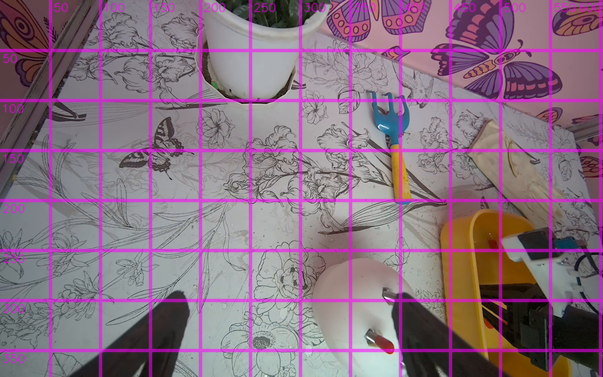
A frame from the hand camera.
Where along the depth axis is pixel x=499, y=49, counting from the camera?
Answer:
0.445 m
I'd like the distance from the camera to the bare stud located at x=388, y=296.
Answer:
0.212 m
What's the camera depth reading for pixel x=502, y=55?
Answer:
0.456 m
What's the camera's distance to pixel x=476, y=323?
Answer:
0.294 m
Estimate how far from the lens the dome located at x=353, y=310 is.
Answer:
0.215 m
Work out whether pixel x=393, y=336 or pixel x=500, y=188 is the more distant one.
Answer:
Pixel x=500, y=188
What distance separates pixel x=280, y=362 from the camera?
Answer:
0.273 m
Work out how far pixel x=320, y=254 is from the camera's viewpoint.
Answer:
0.320 m
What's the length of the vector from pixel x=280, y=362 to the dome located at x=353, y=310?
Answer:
0.136 m
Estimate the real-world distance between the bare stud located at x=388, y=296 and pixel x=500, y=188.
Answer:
0.434 m
